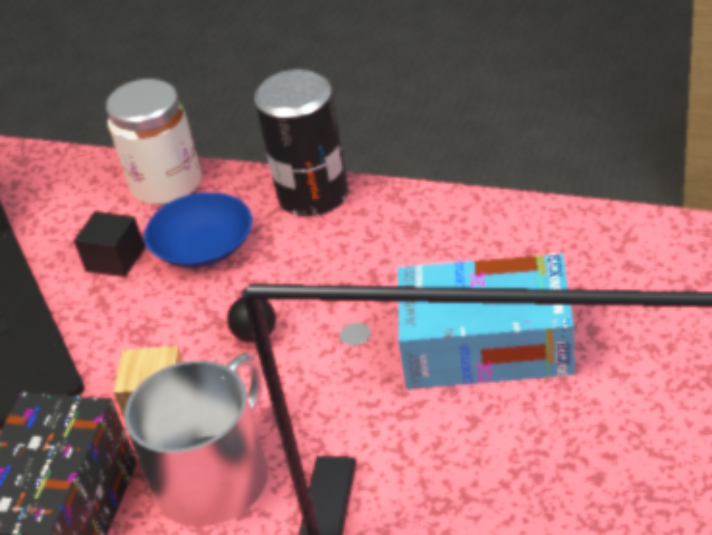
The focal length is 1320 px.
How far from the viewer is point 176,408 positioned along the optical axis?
101.1 centimetres

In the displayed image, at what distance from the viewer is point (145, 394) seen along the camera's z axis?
3.219 ft

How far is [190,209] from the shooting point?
122.6 centimetres

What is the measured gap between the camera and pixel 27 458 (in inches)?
37.51

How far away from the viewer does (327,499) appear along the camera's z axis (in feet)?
3.181

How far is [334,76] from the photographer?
2.849 m

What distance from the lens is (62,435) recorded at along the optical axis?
0.964 meters

